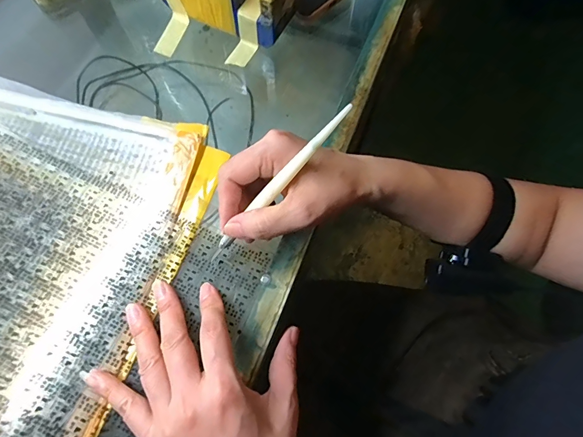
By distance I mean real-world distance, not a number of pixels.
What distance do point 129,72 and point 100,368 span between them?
0.442 meters

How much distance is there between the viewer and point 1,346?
25.7 centimetres

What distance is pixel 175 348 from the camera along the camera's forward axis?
0.237 meters

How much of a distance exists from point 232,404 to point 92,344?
11.8 centimetres

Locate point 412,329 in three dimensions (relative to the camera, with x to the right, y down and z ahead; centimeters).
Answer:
(15.4, 14.1, 46.3)

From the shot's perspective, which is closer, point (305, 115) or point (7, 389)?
point (7, 389)

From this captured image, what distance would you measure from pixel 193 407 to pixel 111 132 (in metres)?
0.238

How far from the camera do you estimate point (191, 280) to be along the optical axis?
28.1 cm

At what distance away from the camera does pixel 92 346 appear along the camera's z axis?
0.852ft

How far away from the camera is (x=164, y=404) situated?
0.225 m

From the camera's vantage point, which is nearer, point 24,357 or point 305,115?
point 24,357

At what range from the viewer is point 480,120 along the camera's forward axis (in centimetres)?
173.5

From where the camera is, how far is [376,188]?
0.887 ft

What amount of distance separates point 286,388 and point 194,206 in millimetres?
155

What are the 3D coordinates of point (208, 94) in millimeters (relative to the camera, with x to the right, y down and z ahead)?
(-127, -189, 554)

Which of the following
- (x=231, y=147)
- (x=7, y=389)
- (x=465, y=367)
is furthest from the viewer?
(x=231, y=147)

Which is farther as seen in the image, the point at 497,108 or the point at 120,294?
the point at 497,108

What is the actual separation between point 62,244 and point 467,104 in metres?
1.829

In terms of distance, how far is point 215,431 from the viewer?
0.688 ft

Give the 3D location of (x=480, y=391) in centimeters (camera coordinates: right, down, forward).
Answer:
(18.1, 16.6, 34.9)

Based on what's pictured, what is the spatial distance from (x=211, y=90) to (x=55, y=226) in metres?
0.341

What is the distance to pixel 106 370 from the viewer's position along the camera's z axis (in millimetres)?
254

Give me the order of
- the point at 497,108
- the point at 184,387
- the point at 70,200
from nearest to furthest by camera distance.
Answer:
the point at 184,387 → the point at 70,200 → the point at 497,108
